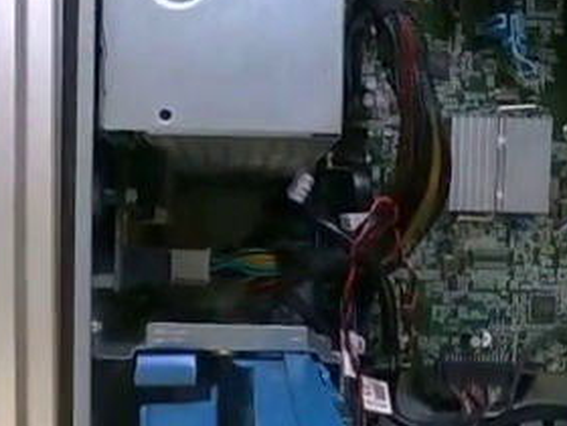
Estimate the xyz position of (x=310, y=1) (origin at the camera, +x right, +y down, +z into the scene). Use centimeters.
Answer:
(0.7, -5.4, 21.3)

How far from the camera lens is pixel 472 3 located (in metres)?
0.363

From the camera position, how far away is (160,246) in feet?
0.824

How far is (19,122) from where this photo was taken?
368 millimetres

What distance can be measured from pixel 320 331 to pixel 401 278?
0.065m

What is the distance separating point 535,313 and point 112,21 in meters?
0.237

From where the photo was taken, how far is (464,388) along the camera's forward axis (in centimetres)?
35.4

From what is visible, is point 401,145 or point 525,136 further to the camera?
point 525,136

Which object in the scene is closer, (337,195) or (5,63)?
(337,195)

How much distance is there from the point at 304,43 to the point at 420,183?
9.8 centimetres

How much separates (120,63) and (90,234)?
0.146 ft

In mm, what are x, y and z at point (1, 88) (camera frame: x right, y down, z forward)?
(-130, -57, 369)

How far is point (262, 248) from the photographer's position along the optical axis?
299 millimetres

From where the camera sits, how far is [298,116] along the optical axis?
212 mm

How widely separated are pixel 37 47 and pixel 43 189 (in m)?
0.065

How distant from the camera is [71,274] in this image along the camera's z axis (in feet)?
0.680

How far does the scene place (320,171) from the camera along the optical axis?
35.0cm

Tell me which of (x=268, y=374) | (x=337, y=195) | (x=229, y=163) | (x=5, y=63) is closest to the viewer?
(x=268, y=374)

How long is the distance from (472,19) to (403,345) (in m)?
0.145

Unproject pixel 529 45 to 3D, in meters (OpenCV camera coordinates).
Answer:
(0.107, -0.072, 0.364)

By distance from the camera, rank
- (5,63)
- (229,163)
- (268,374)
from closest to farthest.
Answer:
(268,374) → (229,163) → (5,63)

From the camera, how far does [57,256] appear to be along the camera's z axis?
1.206 feet

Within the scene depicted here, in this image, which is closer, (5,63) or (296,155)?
(296,155)
